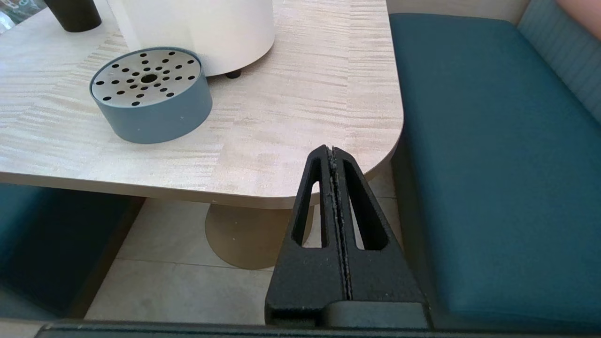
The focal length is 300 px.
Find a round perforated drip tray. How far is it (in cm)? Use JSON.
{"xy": [147, 76], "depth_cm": 34.5}
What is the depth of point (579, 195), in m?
0.64
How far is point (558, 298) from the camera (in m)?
0.50
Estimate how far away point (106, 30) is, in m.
0.52
